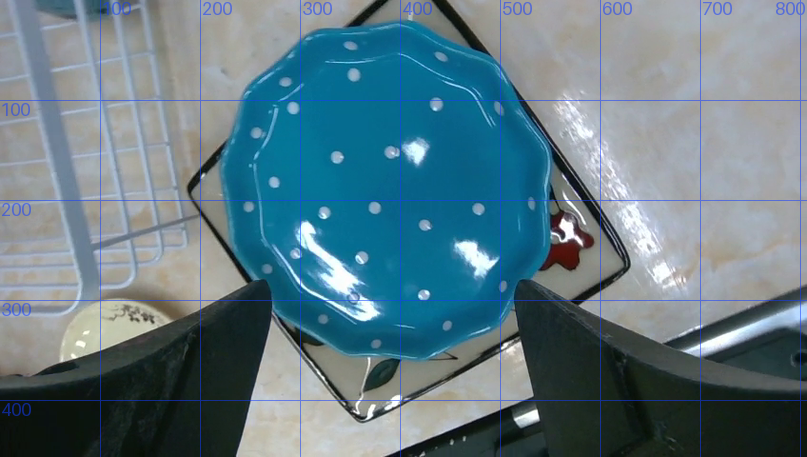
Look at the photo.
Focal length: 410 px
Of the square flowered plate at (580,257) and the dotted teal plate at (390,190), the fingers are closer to the dotted teal plate.
